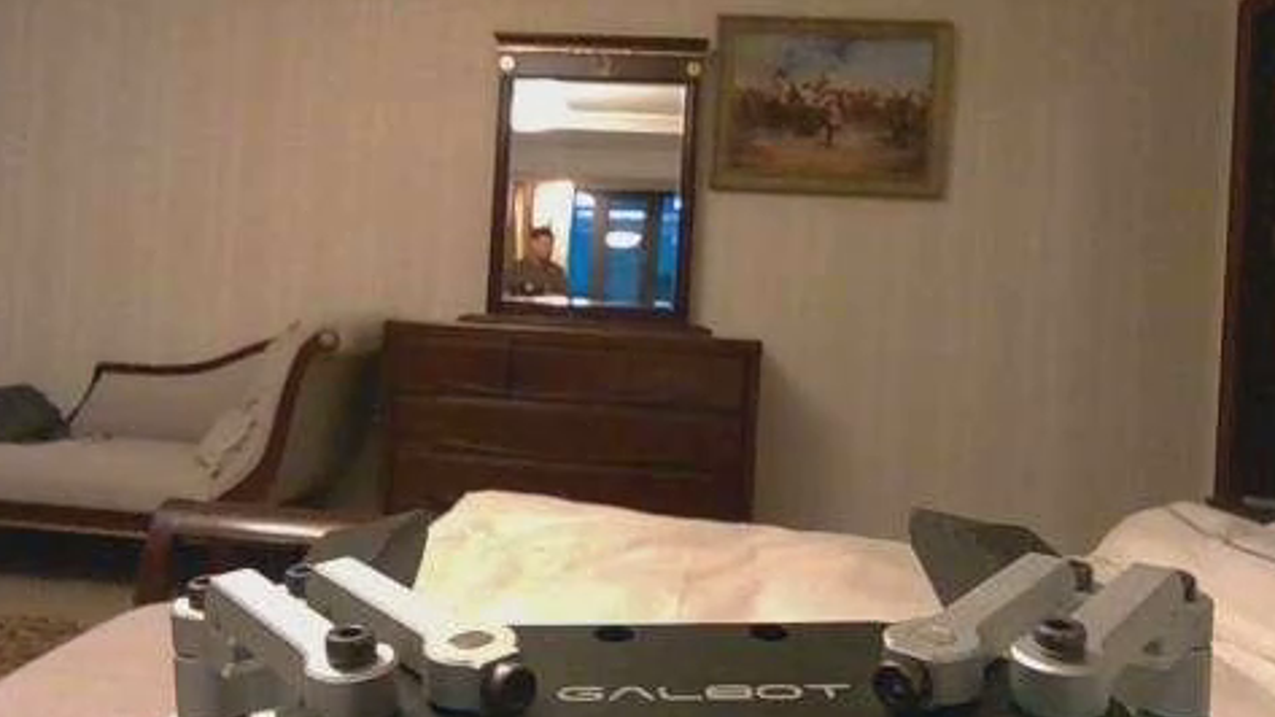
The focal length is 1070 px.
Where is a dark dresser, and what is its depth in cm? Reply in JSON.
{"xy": [605, 416], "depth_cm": 312.9}
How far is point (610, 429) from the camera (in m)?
3.127
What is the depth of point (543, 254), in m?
3.583
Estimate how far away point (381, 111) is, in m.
3.650
